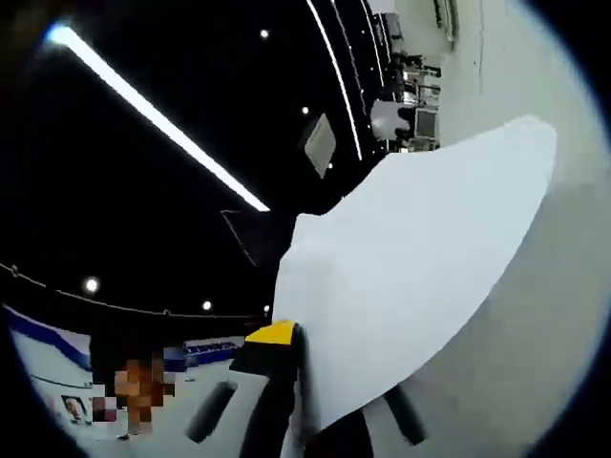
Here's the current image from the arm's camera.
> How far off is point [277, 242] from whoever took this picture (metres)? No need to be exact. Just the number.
0.95
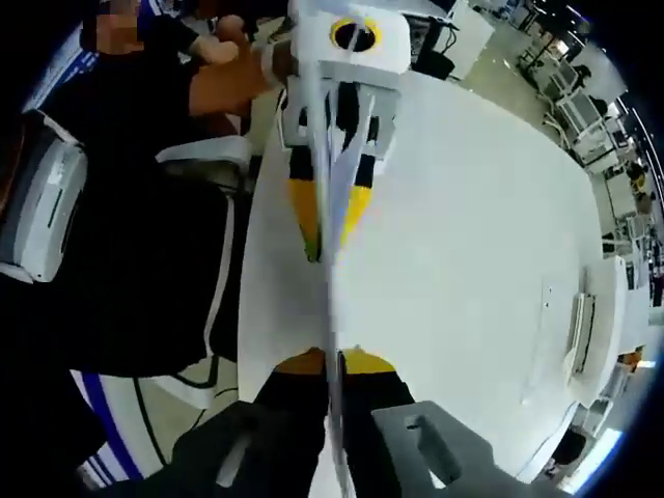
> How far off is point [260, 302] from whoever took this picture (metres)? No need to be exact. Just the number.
0.28
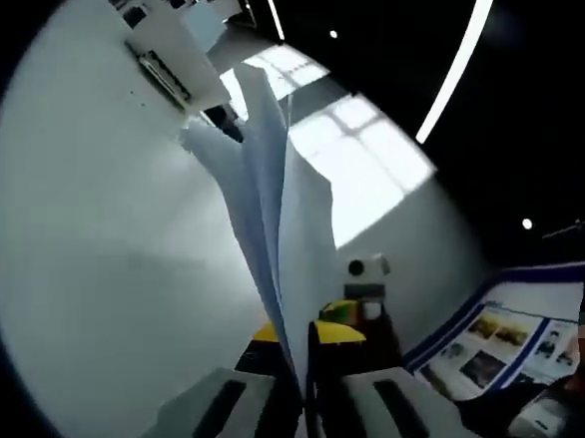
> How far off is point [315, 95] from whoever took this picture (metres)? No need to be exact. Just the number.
2.91
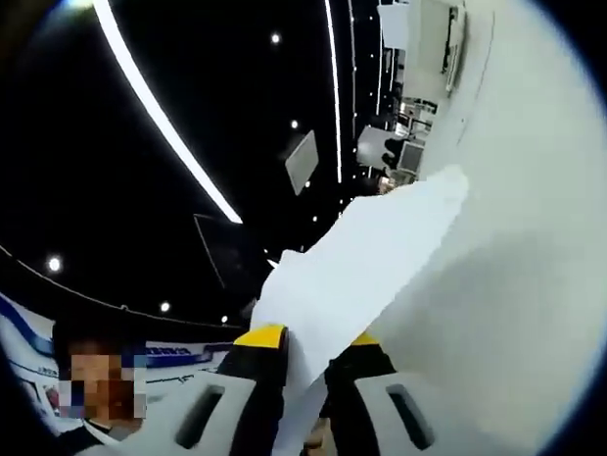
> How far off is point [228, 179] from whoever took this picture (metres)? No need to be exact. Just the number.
2.65
